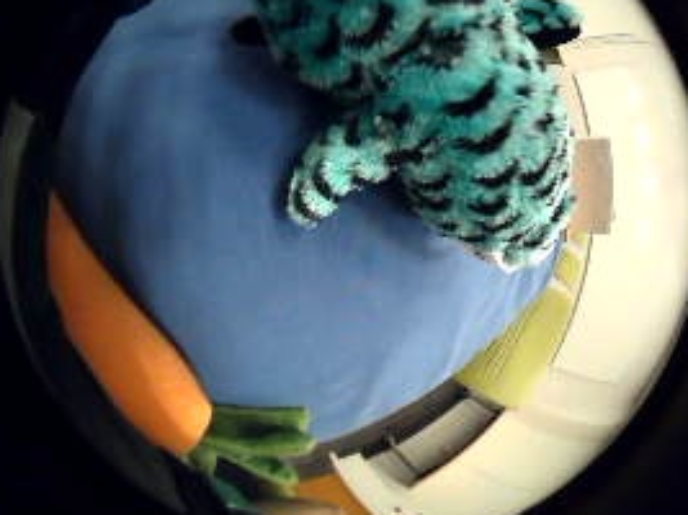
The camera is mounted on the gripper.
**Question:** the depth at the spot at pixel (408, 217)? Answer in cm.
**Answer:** Depth: 8.7 cm.

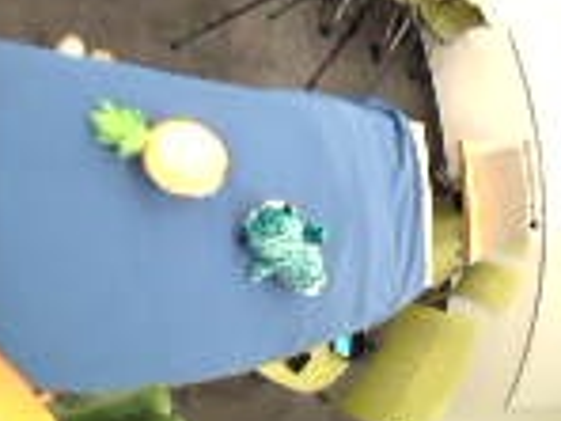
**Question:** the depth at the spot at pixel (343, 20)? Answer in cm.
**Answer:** Depth: 173.4 cm.

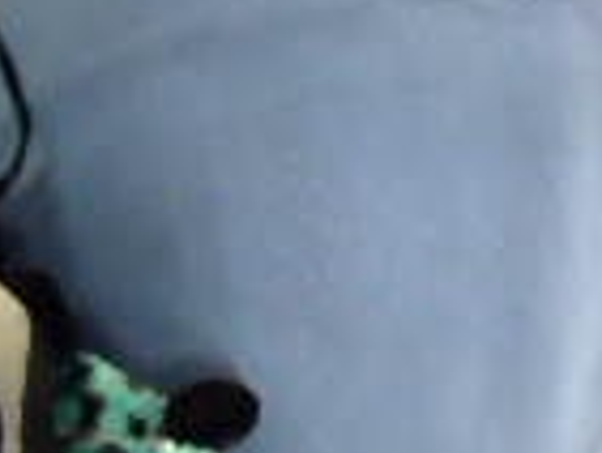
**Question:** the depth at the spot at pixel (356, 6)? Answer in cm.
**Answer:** Depth: 7.9 cm.

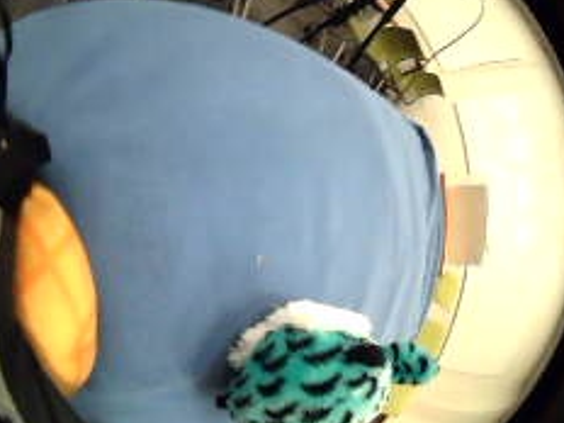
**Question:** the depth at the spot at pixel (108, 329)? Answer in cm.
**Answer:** Depth: 4.4 cm.

